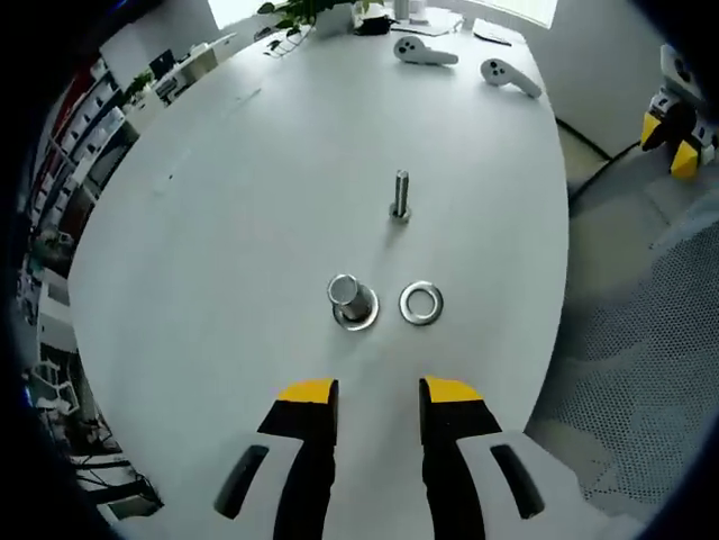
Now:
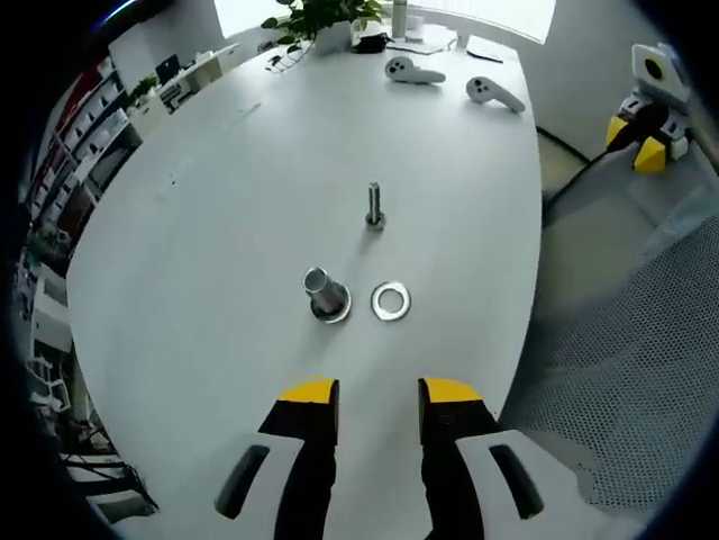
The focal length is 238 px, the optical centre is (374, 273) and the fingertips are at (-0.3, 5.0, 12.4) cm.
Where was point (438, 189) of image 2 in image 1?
[462, 177]
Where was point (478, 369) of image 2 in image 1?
[509, 371]
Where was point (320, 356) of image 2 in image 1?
[345, 364]
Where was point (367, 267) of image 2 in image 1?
[393, 265]
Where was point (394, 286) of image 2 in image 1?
[424, 286]
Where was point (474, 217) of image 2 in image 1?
[502, 207]
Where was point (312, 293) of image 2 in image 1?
[340, 304]
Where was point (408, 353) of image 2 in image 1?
[438, 356]
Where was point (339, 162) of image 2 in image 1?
[352, 148]
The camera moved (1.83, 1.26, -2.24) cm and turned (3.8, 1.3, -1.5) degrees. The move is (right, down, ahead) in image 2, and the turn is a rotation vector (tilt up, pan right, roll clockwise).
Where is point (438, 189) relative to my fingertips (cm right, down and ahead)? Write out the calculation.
Same point in image 1: (462, 177)
Lens distortion: too large to triangulate
Depth by eye: about 26.5 cm
Right of the camera: about 7.6 cm
Down from the camera: about -10.0 cm
From the fingertips = (right, down, depth) - fingertips = (7.6, -10.0, 26.5) - (-0.3, 5.0, 12.4) = (7.9, -15.0, 14.1) cm
Between the fingers? no
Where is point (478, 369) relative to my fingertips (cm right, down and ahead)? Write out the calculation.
Same point in image 1: (509, 371)
Lens distortion: too large to triangulate
Depth by eye: about 18.8 cm
Right of the camera: about 9.3 cm
Down from the camera: about 8.7 cm
From the fingertips = (right, down, depth) - fingertips = (9.3, 8.7, 18.8) - (-0.3, 5.0, 12.4) = (9.6, 3.7, 6.4) cm
Between the fingers? no
